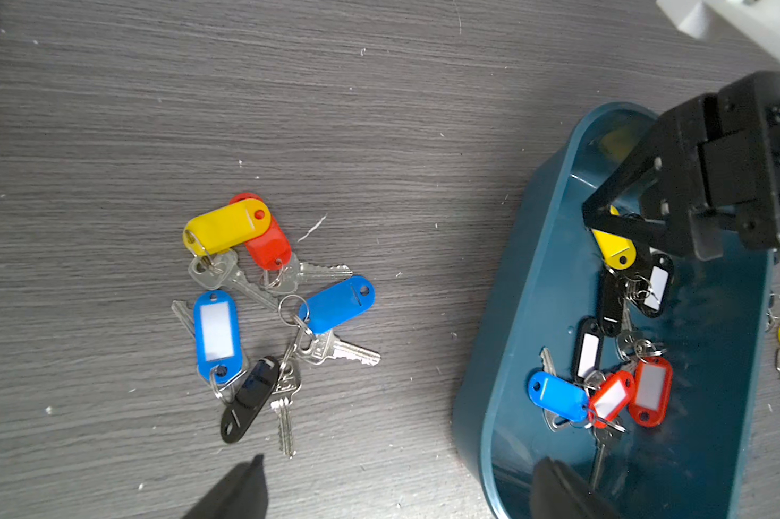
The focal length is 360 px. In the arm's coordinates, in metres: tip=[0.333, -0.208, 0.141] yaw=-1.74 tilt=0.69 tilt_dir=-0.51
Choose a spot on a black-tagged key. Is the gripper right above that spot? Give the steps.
Black-tagged key: at (253, 392)
Spot straight below the gripper: (335, 410)
Error right in the image ≈ -0.046 m
Error up in the image ≈ 0.012 m
Image right, in the arm's axes = (cos(yaw), sin(yaw)) = (cos(-1.74), sin(-1.74)) = (-0.168, -0.986)
Image up, in the arm's axes = (-sin(yaw), cos(yaw)) = (0.986, -0.168)
Move = error right · image right + error up · image up = -0.046 · (-0.168, -0.986) + 0.012 · (0.986, -0.168) = (0.020, 0.043) m
New position = tip + move = (0.333, -0.208) + (0.020, 0.043) = (0.353, -0.165) m
Distance to move = √(0.020² + 0.043²) = 0.047 m
Lined up (within 0.02 m)? 0.047 ≥ 0.02, so no
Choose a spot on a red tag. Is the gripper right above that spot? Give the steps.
Red tag: at (654, 375)
Spot straight below the gripper: (335, 410)
Error right in the image ≈ 0.227 m
Error up in the image ≈ 0.017 m
Image right, in the arm's axes = (cos(yaw), sin(yaw)) = (cos(-1.74), sin(-1.74)) = (-0.168, -0.986)
Image up, in the arm's axes = (-sin(yaw), cos(yaw)) = (0.986, -0.168)
Move = error right · image right + error up · image up = 0.227 · (-0.168, -0.986) + 0.017 · (0.986, -0.168) = (-0.021, -0.227) m
New position = tip + move = (0.333, -0.208) + (-0.021, -0.227) = (0.312, -0.435) m
Distance to move = √((-0.021)² + (-0.227)²) = 0.228 m
Lined up (within 0.02 m)? 0.228 ≥ 0.02, so no
